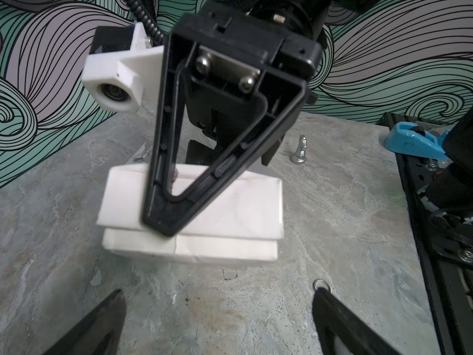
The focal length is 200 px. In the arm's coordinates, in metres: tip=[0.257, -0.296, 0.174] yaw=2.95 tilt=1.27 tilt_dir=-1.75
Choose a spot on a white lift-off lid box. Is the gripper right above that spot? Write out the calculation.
White lift-off lid box: at (240, 208)
Going straight down, the gripper lands at: (219, 293)
Offset right in the image ≈ 0.011 m
Offset up in the image ≈ 0.019 m
Image right, in the arm's axes = (cos(yaw), sin(yaw)) = (cos(2.95), sin(2.95)) = (-0.982, 0.190)
Image up, in the arm's axes = (-sin(yaw), cos(yaw)) = (-0.190, -0.982)
Move = offset right × image right + offset up × image up = 0.011 × (-0.982, 0.190) + 0.019 × (-0.190, -0.982) = (-0.014, -0.017) m
Goal = tip + move = (0.257, -0.296) + (-0.014, -0.017) = (0.243, -0.313) m
Distance to move = √((-0.014)² + (-0.017)²) = 0.022 m
Lined up (within 0.02 m)? 0.022 ≥ 0.02, so no
